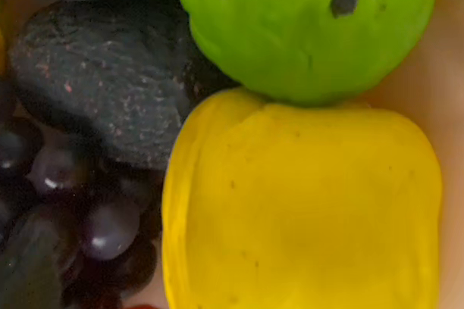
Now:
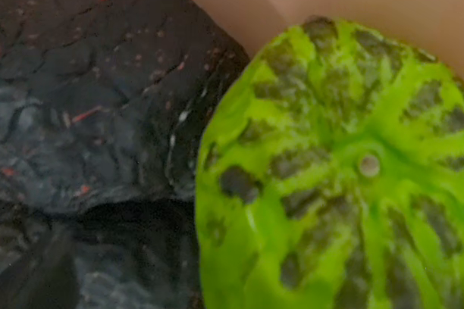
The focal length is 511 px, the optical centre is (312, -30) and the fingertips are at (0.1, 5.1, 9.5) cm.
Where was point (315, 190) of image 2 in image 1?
out of view
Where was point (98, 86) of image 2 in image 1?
out of view
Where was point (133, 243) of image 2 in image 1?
[140, 24]
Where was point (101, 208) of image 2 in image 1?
out of view
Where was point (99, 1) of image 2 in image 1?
out of view
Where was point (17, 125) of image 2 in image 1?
out of view
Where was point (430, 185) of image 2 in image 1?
out of view
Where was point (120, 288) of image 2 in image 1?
[129, 53]
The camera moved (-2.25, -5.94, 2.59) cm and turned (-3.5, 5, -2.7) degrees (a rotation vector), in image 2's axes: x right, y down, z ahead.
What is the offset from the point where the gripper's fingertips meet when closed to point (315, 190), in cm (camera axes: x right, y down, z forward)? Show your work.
Match in image 1: out of view, so can't triangulate
Estimated depth ≈ 8.2 cm
Right of the camera ≈ 0.1 cm
Down from the camera ≈ 3.3 cm
Offset = (right, down, depth) - fingertips = (0.1, 3.3, 8.2) - (0.1, 5.1, 9.5) = (0.0, -1.8, -1.3) cm
Between the fingers? no
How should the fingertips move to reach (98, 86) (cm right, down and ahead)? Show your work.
Match in image 1: out of view, so can't triangulate
Estimated depth ≈ 11.1 cm
Right of the camera ≈ -4.6 cm
Down from the camera ≈ 2.3 cm
Offset = (right, down, depth) - fingertips = (-4.6, 2.3, 11.1) - (0.1, 5.1, 9.5) = (-4.7, -2.8, 1.6) cm
Between the fingers? no
